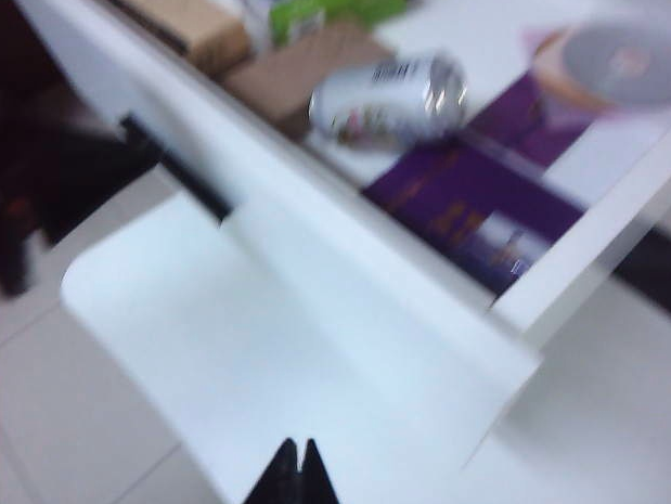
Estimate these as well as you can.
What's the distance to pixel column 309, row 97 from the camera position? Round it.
0.43 meters
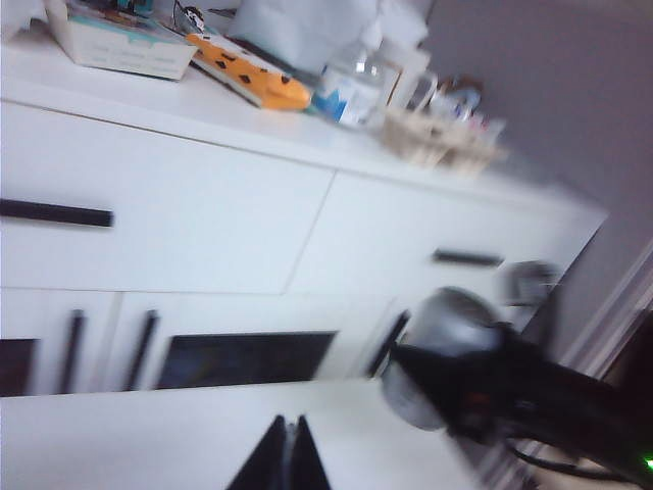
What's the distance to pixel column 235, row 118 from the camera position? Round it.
0.49 meters
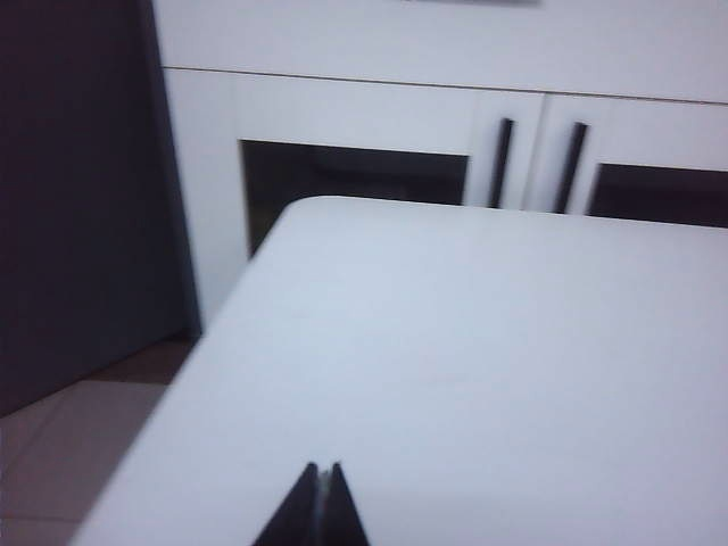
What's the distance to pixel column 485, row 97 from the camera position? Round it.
0.54 meters
